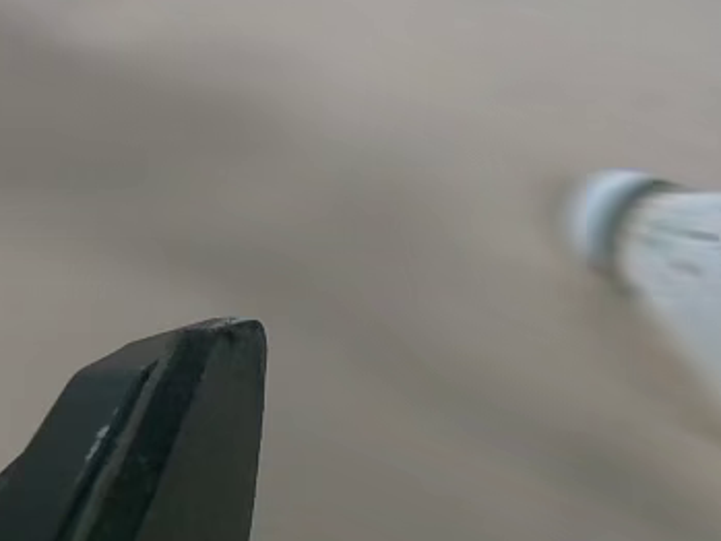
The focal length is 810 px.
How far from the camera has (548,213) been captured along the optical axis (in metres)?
0.208

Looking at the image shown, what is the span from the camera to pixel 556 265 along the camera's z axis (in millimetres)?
195

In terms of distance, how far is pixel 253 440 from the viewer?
0.316 feet

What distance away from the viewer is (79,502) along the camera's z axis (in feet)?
0.203

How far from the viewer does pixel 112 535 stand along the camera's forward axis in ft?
0.200

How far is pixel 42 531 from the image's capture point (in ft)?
0.197

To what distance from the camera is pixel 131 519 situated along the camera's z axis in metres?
0.063

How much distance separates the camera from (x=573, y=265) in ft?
0.638

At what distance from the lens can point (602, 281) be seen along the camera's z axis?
0.190m
